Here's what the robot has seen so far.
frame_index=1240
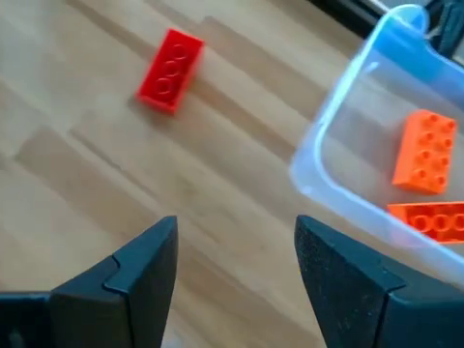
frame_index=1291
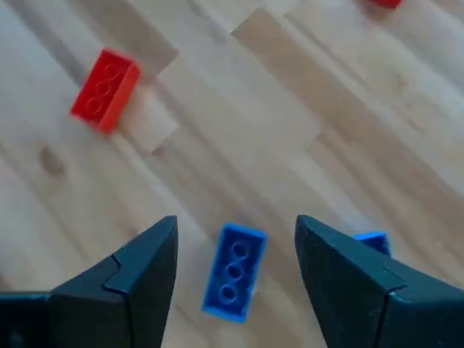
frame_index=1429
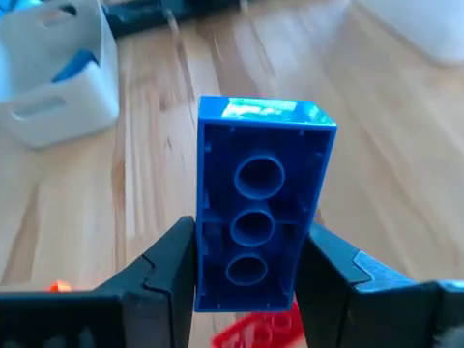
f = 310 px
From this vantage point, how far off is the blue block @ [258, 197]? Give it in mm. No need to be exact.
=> 81 millimetres.
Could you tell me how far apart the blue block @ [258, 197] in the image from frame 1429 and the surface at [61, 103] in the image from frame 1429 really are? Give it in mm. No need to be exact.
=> 309 millimetres.
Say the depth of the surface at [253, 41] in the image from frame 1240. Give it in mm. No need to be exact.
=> 288 millimetres.
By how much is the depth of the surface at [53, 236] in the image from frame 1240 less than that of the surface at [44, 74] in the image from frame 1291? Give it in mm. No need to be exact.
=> 45 millimetres.
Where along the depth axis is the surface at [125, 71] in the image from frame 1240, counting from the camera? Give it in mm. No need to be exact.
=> 267 millimetres.
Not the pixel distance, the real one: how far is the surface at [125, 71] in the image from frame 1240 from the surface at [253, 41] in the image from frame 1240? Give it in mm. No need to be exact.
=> 118 millimetres.
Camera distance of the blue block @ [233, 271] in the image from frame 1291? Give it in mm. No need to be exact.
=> 235 millimetres.
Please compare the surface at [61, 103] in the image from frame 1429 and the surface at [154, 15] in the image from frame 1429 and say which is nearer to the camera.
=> The surface at [61, 103] in the image from frame 1429.
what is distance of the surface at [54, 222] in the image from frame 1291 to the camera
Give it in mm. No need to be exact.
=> 264 millimetres.
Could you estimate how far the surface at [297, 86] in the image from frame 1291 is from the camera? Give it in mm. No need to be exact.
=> 268 millimetres.
